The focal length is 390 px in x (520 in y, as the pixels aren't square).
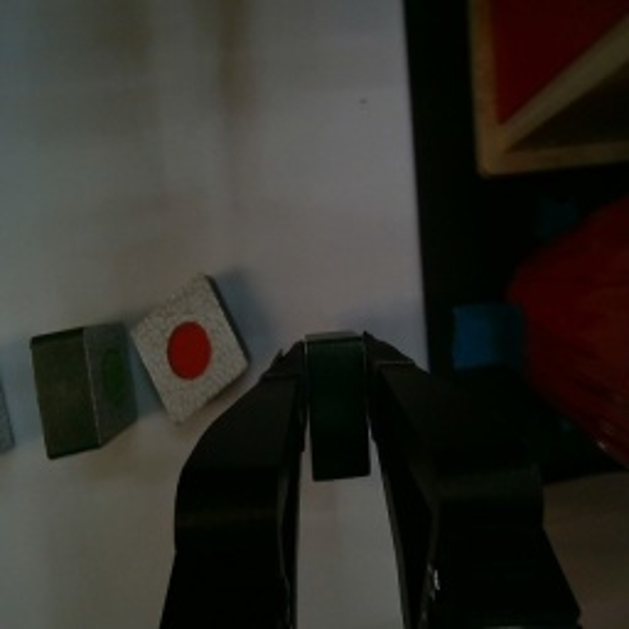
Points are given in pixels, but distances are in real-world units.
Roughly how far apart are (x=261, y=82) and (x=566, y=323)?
0.511 feet

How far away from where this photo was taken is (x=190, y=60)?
184 mm

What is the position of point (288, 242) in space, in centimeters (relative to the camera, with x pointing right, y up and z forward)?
(-1.4, 2.7, 18.8)

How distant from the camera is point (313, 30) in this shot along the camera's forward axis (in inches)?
7.35

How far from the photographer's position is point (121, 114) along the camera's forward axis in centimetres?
18.3

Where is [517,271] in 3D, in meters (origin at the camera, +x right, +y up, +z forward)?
(0.100, 0.016, 0.191)

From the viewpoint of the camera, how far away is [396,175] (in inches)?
7.46

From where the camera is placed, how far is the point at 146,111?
18.4 cm

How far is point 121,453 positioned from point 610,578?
25.2 cm

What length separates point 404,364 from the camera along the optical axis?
115 mm

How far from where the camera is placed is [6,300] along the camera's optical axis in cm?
18.2

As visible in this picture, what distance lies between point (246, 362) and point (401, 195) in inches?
3.80

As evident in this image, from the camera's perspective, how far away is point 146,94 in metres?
0.18

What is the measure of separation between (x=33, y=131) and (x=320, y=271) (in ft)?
0.48

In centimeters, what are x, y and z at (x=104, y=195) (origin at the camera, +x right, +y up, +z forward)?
(-10.2, 4.3, 18.4)

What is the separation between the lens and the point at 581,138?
173mm

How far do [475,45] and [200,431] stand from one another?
19.3 centimetres

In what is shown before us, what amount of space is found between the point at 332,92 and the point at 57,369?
6.06 inches
